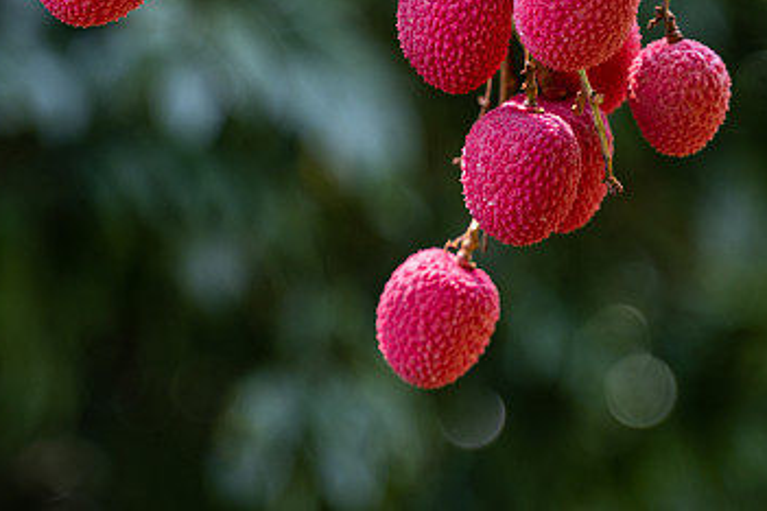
- How far does the camera sit from the lychee fruit at column 521, row 171? A rough figure will do. Answer in a sentence.
- From the viewpoint of this photo, the lychee fruit at column 521, row 171 is 23 in away.
- How far does the camera sit from the cluster of lychee fruit at column 562, row 31? A rough figure will do. Answer in a sentence.
- From the viewpoint of this photo, the cluster of lychee fruit at column 562, row 31 is 22 in away.
- Edge to edge, how wide is the lychee fruit at column 521, row 171? A rough figure will do. Answer in a sentence.
- The span of the lychee fruit at column 521, row 171 from edge to edge is 1 in.
